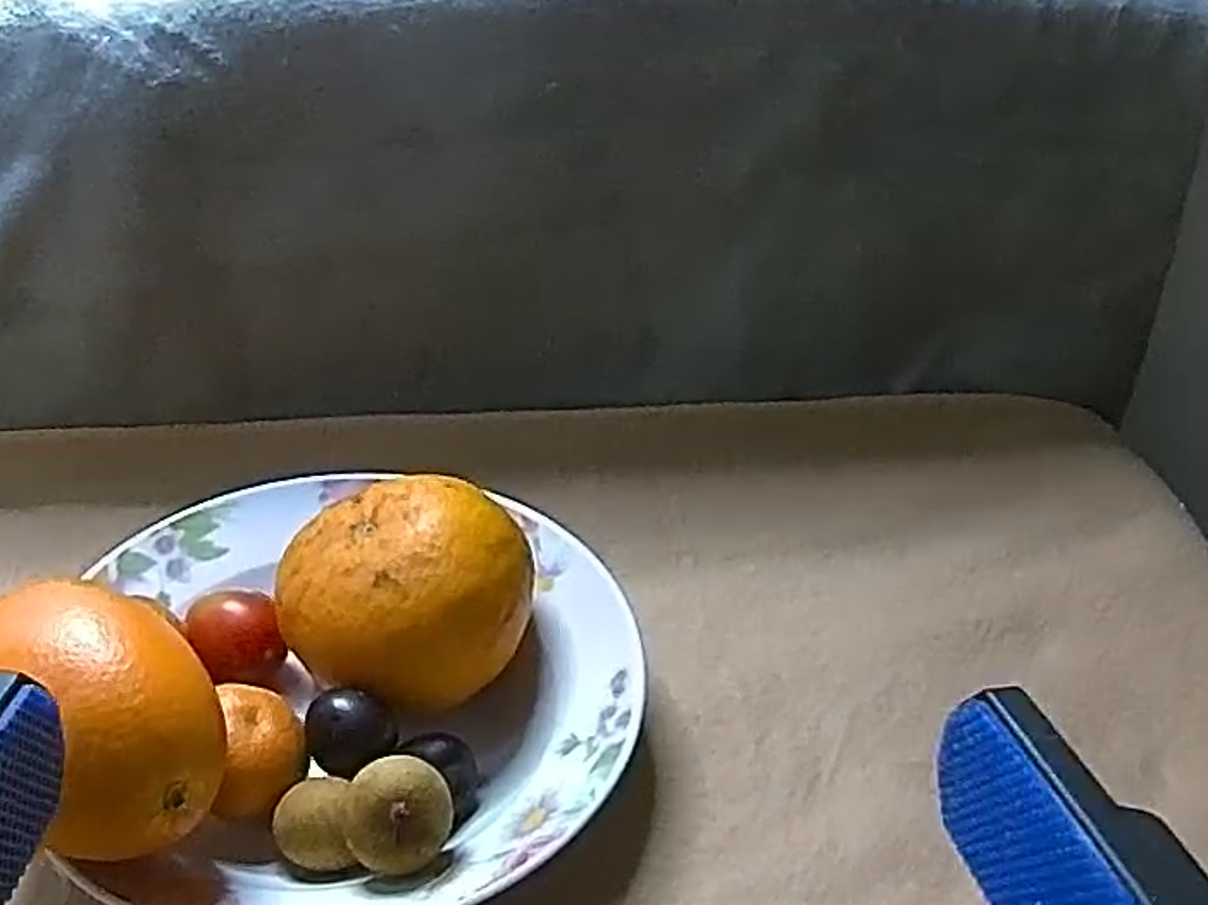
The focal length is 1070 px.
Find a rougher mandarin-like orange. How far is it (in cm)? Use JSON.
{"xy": [410, 585], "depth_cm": 27.4}
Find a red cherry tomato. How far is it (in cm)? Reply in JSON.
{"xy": [238, 631], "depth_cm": 30.8}
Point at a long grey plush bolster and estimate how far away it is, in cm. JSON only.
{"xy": [312, 159], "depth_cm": 36.4}
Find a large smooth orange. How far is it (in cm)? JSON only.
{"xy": [99, 711], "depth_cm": 21.0}
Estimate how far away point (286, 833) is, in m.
0.249
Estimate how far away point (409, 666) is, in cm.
27.4
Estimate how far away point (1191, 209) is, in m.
0.366
